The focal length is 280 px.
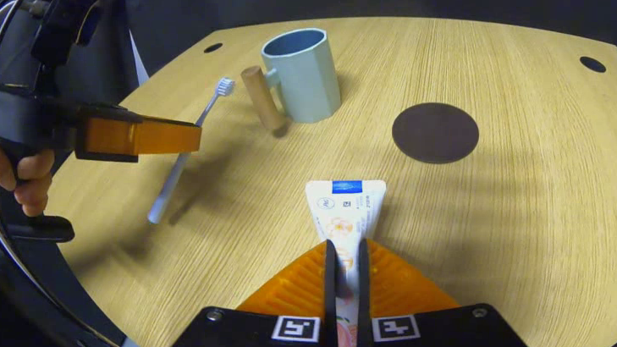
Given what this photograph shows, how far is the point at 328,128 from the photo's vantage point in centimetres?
30.5

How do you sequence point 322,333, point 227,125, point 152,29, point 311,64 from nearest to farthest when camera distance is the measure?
point 322,333 → point 311,64 → point 227,125 → point 152,29

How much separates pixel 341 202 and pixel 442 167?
12.7 centimetres

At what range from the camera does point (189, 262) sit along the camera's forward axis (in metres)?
0.237

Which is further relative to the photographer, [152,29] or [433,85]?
[152,29]

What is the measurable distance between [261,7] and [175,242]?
2.066 feet

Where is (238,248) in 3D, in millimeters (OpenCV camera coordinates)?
(-65, 79, 236)

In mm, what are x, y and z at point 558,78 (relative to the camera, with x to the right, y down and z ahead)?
(359, -139, 244)

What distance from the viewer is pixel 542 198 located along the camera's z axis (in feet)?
0.571

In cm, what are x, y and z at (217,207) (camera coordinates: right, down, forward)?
(-9.5, 4.3, 27.3)

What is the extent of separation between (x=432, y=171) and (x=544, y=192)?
0.376ft

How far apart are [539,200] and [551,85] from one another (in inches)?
8.61

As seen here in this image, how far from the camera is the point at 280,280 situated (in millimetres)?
113

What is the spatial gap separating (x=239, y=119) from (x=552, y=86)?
445mm

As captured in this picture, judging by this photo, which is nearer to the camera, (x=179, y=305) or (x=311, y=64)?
(x=179, y=305)

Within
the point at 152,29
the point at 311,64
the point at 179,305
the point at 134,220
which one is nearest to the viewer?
the point at 179,305

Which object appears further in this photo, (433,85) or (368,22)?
(368,22)

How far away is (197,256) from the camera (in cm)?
24.0

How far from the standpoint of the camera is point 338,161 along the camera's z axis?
269mm

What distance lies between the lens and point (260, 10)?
0.571 m

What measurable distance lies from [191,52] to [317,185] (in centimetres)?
66.6

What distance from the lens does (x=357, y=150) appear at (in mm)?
272

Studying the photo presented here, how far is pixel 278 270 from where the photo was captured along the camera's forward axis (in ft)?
0.701
